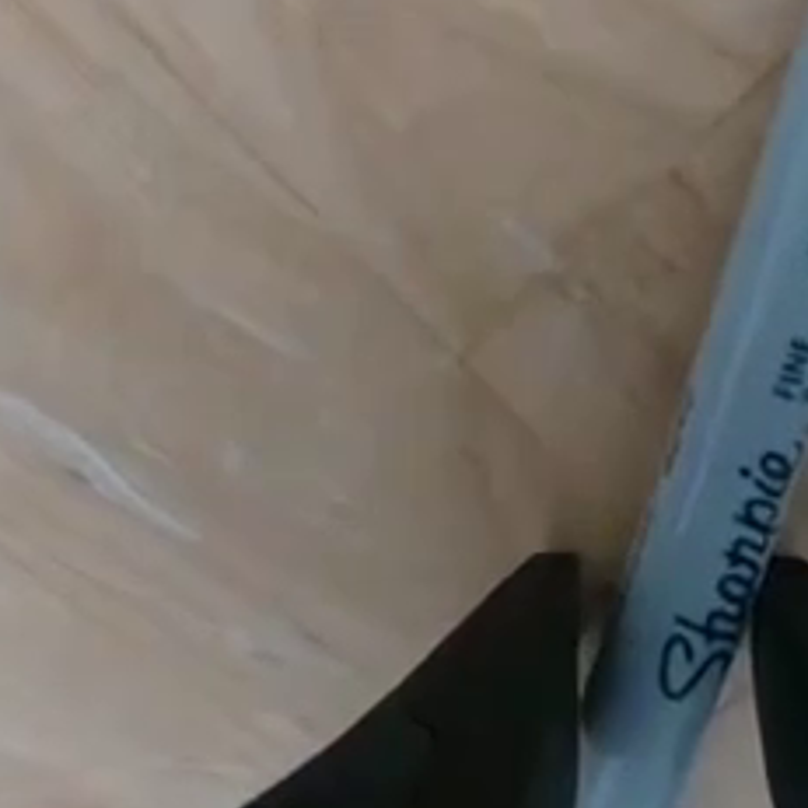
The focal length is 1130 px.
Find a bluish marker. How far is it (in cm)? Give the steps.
Pixel: (771, 435)
Edge pixels: (679, 422), (802, 462)
Size in pixels = sqrt((802 - 679)^2 + (462 - 422)^2) = 129 px
Real size ≈ 1.0 cm
Depth = focal length * real size / size in pixels = 1130 * 1.0 / 129 = 8.8 cm
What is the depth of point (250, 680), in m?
0.109
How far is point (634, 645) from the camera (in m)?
0.096
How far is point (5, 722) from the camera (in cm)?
11.2
